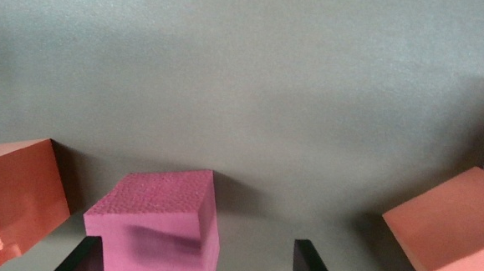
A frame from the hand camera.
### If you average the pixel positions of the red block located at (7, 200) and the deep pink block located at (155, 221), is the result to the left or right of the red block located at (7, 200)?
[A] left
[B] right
B

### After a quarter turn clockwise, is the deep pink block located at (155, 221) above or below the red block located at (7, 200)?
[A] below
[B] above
A

